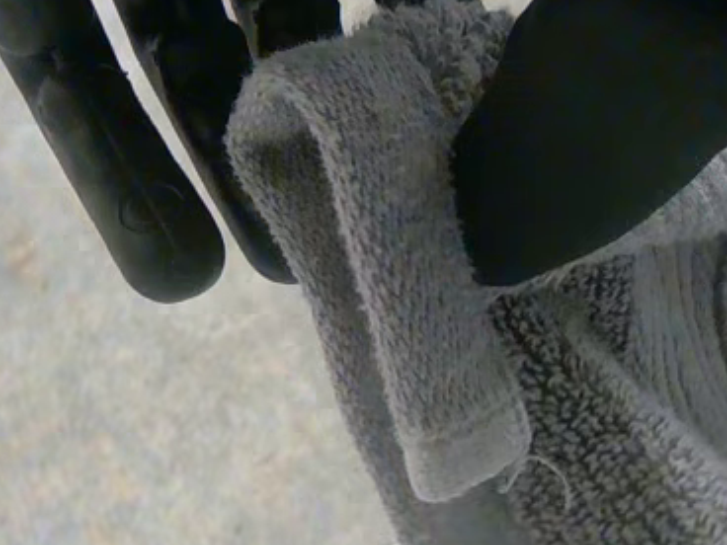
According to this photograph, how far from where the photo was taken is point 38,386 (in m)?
0.67

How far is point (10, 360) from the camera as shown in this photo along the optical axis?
2.174 feet

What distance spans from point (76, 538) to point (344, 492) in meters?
0.24

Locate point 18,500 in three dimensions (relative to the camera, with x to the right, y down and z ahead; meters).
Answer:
(-0.293, 0.195, 0.660)

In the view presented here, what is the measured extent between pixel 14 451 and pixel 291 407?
0.792ft

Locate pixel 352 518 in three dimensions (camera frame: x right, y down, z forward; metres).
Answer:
(-0.010, 0.239, 0.748)

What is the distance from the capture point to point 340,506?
745 mm

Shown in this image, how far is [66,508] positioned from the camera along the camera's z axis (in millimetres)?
671

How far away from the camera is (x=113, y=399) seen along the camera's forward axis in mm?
686

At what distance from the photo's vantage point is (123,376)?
0.69 meters

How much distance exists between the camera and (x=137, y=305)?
696mm

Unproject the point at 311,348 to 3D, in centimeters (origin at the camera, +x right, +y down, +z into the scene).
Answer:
(-5.0, 7.3, 74.5)

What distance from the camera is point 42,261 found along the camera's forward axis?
2.209 feet

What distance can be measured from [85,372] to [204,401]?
10.6 cm

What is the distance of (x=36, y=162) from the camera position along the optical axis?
2.212ft
